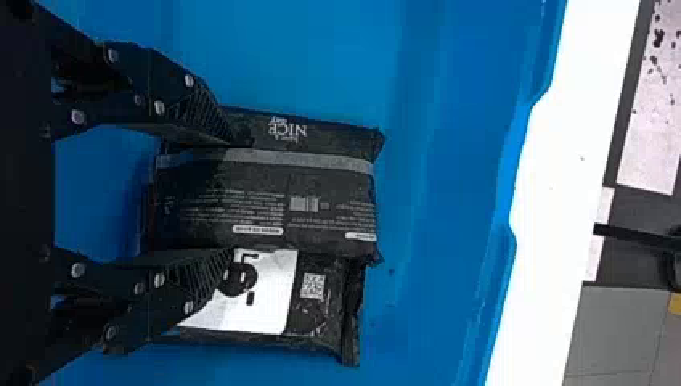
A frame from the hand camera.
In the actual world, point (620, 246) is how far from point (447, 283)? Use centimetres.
~177.1 cm

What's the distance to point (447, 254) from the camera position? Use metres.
~0.231 m

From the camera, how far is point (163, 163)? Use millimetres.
~185 mm

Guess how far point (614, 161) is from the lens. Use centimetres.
~146.4 cm

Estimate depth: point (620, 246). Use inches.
~60.9 in

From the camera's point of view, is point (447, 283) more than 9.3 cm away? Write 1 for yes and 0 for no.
1

